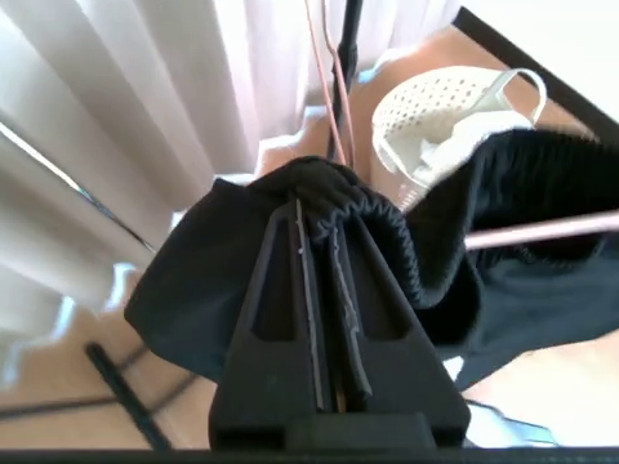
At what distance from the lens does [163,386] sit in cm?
113.9

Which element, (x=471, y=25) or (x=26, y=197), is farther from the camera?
(x=471, y=25)

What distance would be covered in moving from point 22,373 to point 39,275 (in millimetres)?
446

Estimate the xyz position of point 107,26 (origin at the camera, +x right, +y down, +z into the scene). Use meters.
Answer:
(-0.297, -0.303, 0.595)

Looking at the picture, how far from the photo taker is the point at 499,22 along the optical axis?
1563 mm

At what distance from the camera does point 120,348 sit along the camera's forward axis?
3.825 feet

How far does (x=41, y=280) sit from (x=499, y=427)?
108.5 cm

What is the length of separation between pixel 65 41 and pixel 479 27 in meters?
1.437

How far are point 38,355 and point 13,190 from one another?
0.695 m

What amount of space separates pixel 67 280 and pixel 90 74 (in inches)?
22.10

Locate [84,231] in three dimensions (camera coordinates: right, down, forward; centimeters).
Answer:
(-49.5, -0.2, 88.8)

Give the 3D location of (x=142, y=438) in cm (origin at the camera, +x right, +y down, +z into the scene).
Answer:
(-45.7, 56.7, 111.2)

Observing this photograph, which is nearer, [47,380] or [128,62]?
[128,62]

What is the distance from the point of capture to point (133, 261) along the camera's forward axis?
44.74 inches

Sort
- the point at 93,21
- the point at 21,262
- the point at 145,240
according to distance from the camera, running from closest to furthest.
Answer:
the point at 93,21, the point at 21,262, the point at 145,240

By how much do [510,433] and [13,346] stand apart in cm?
124.8

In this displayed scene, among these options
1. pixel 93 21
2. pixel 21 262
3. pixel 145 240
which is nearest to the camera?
pixel 93 21

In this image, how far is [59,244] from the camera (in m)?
0.855

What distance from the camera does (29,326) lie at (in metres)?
1.029

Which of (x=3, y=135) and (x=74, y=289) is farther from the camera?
(x=74, y=289)

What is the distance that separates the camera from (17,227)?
2.417 ft

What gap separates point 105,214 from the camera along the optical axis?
89.9cm

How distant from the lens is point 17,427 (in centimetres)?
107.8
